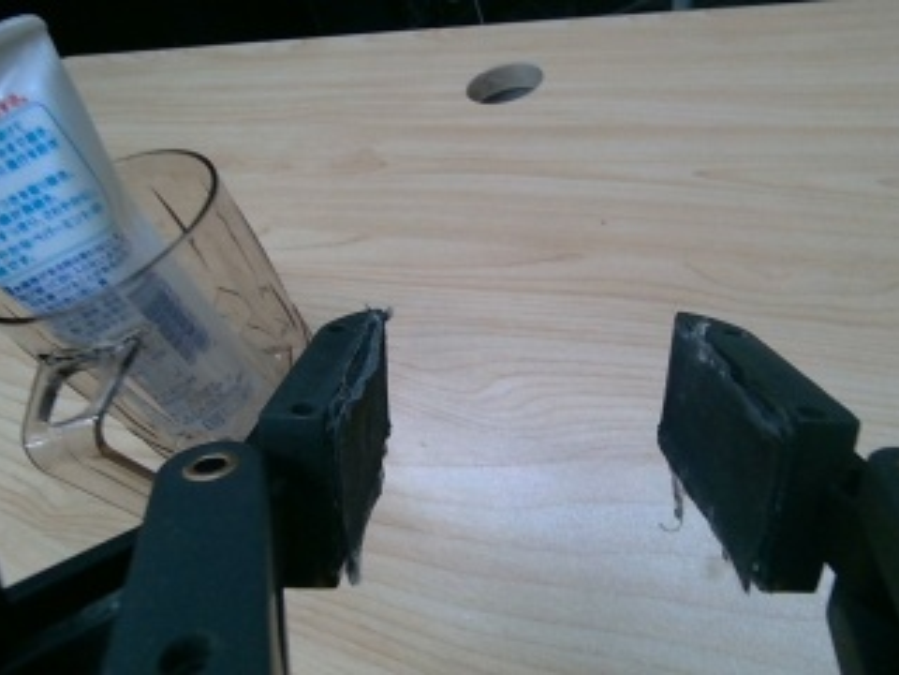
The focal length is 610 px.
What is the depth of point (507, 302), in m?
0.263
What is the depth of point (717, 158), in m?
0.293
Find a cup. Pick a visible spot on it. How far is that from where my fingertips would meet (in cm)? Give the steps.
Where the fingertips would meet: pixel (525, 372), depth ≈ 11.2 cm
Cup: pixel (172, 350), depth ≈ 18.1 cm
Forward = object depth - fingertip depth = 18.1 - 11.2 = 6.9 cm
Right of the fingertips ≈ -9.9 cm
Down from the fingertips ≈ -0.3 cm
Total distance = √(forward² + right² + down²) = √(6.9² + (-9.9)² + (-0.3)²) = 12.1 cm
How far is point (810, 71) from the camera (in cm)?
32.1
